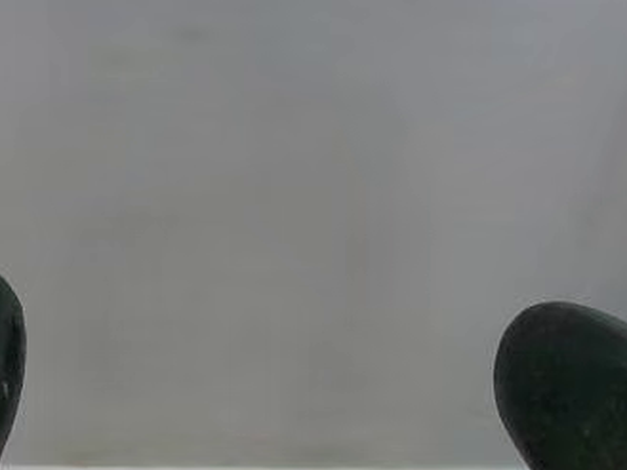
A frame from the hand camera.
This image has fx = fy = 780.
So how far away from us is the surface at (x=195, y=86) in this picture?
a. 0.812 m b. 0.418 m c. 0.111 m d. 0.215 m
a. 0.812 m

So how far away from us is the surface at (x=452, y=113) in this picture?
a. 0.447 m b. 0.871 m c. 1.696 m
b. 0.871 m

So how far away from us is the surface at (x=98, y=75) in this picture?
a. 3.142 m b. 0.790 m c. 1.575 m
b. 0.790 m

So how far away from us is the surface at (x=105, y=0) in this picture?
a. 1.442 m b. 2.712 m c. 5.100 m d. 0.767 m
d. 0.767 m

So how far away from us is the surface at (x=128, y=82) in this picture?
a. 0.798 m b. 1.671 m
a. 0.798 m

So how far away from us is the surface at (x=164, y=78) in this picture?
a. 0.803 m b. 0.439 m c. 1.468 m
a. 0.803 m

